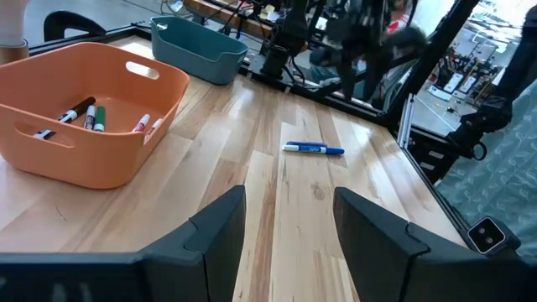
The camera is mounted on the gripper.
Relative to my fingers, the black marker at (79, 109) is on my left.
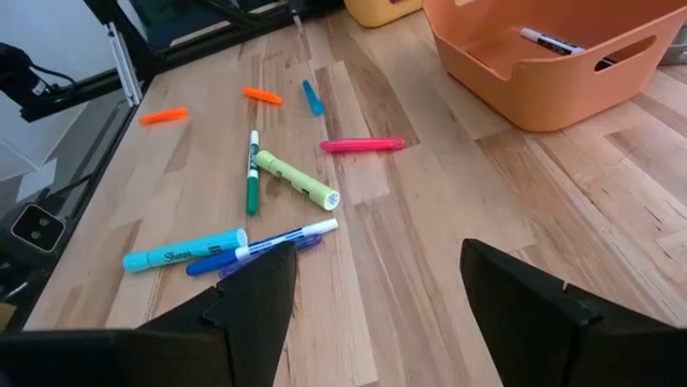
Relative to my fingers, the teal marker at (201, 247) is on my left.
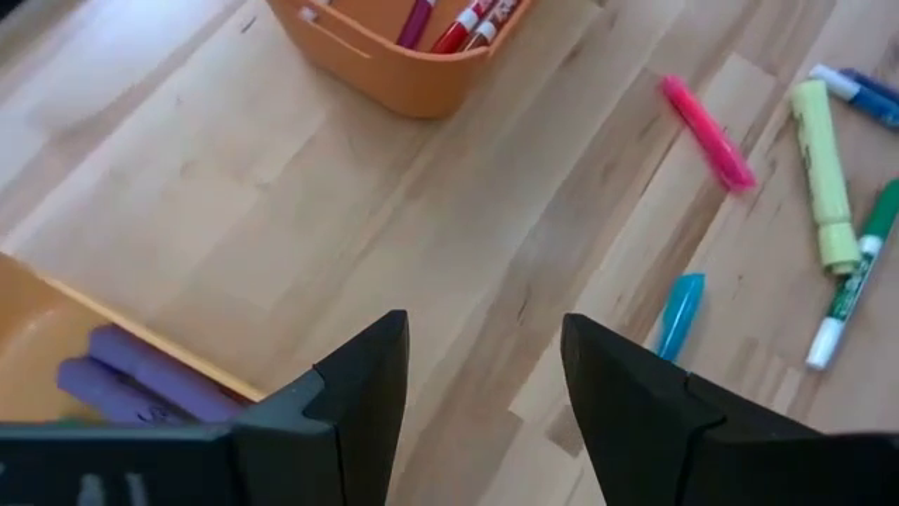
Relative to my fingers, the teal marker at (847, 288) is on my right.
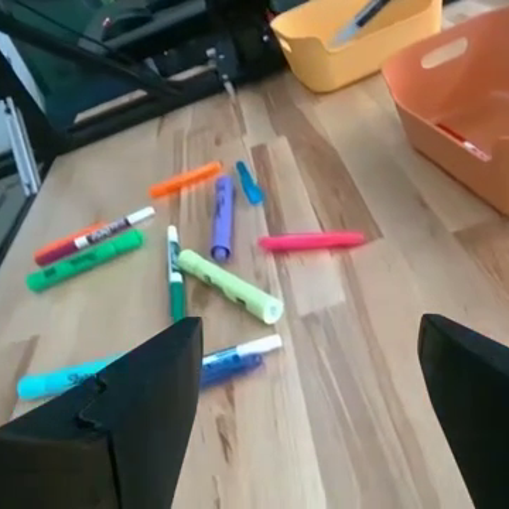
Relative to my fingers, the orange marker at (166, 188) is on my left.
